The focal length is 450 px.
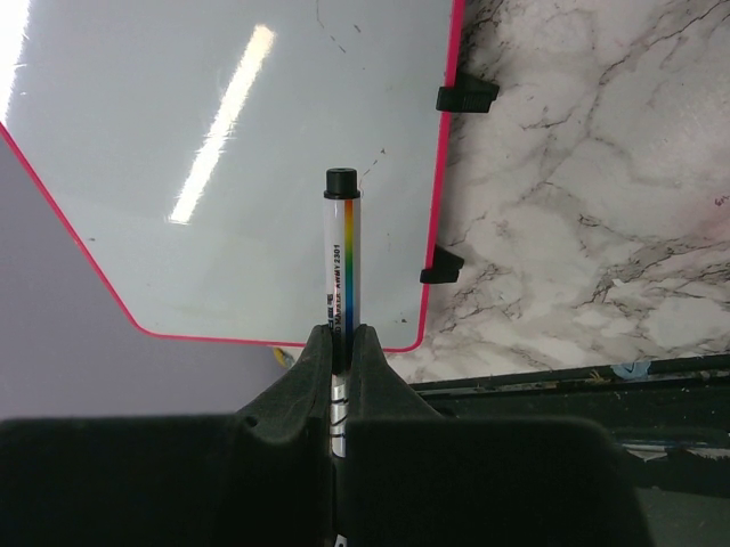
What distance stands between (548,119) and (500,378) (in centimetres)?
27.7

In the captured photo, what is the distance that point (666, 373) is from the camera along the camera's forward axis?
0.329m

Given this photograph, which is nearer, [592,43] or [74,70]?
[592,43]

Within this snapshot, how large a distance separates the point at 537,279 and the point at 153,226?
0.305 metres

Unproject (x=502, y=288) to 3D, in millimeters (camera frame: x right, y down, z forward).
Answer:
(111, 11, 371)

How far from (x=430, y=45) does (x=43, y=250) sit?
0.725m

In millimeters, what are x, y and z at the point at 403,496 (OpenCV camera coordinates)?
(3, 19, 38)

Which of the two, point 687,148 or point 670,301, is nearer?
point 687,148

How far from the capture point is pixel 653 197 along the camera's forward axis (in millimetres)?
255

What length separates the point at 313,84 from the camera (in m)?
0.260

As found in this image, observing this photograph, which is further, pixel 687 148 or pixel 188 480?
pixel 687 148

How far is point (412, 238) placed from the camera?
34.3 cm

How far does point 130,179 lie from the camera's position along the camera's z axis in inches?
12.68

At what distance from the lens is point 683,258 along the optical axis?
0.266m

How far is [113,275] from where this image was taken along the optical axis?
405 mm

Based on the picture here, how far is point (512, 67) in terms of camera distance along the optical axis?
0.256 meters

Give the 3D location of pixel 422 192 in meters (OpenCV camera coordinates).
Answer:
(0.038, -0.058, 0.308)

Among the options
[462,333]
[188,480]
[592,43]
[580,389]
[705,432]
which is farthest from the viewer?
[462,333]

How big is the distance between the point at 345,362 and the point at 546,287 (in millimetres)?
249

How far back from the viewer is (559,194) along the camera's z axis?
0.288 meters

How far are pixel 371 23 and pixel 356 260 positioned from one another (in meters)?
0.160

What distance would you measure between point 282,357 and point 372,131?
56.5 cm

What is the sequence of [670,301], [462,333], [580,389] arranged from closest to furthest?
[670,301] → [580,389] → [462,333]
